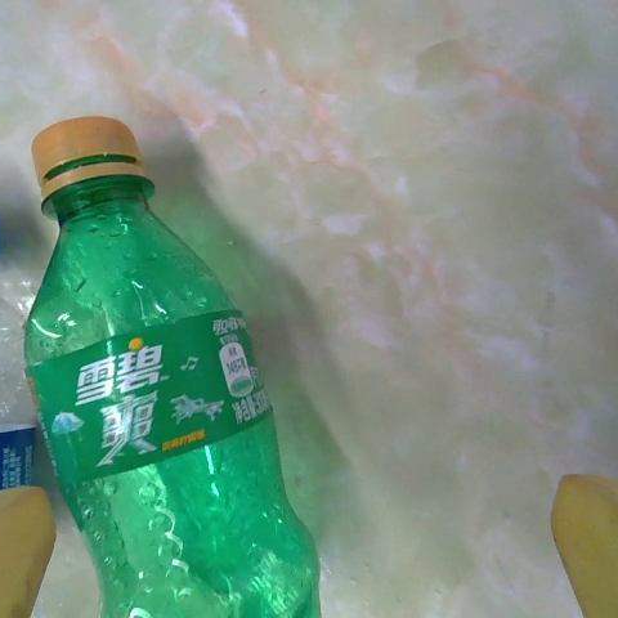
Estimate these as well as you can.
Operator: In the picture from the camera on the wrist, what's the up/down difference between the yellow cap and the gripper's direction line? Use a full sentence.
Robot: In the gripper's frame, the yellow cap sits relative to its pointing line, up or down, at 5.7 centimeters up.
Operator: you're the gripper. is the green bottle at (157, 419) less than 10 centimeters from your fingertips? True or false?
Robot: True
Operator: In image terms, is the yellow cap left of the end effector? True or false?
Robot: True
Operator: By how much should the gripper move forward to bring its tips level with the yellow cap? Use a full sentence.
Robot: The approach depth from the fingertips to the yellow cap is about 7.4 centimeters.
